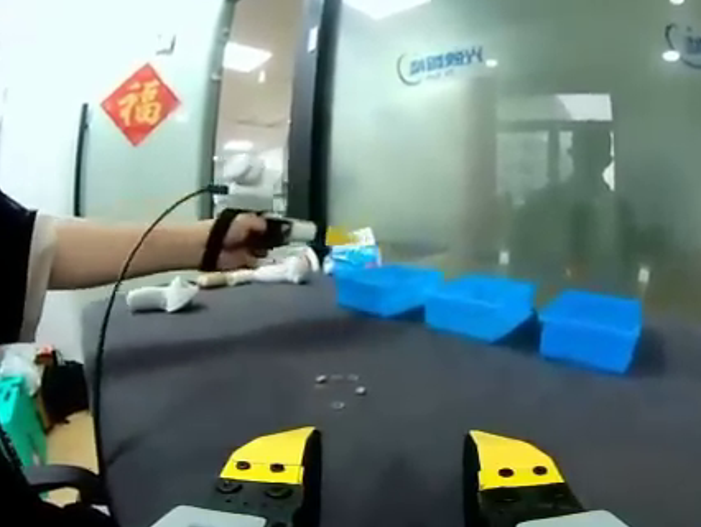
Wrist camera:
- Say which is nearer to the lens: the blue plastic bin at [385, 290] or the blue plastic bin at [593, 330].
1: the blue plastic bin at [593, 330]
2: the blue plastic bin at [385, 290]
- 1
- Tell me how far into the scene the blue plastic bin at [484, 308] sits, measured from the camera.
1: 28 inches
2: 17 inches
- 2
